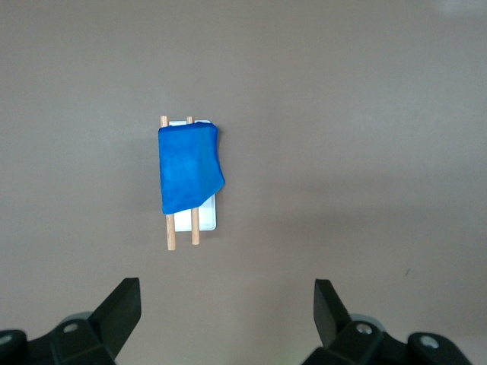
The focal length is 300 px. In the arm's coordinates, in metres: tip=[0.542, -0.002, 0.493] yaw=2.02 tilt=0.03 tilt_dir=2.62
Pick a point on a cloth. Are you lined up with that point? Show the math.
Cloth: pixel (192, 176)
Where the gripper would land: (235, 198)
Gap right in the image ~ -0.077 m
Gap up in the image ~ 0.055 m
Image right, in the arm's axes = (cos(yaw), sin(yaw)) = (cos(2.02), sin(2.02)) = (-0.434, 0.901)
Image up, in the arm's axes = (-sin(yaw), cos(yaw)) = (-0.901, -0.434)
Move = gap right * image right + gap up * image up = -0.077 * (-0.434, 0.901) + 0.055 * (-0.901, -0.434) = (-0.016, -0.093) m
Goal = tip + move = (0.542, -0.002) + (-0.016, -0.093) = (0.526, -0.095) m
Distance to move = sqrt((-0.016)**2 + (-0.093)**2) = 0.094 m
Lined up (within 0.02 m)? 0.094 >= 0.02, so no
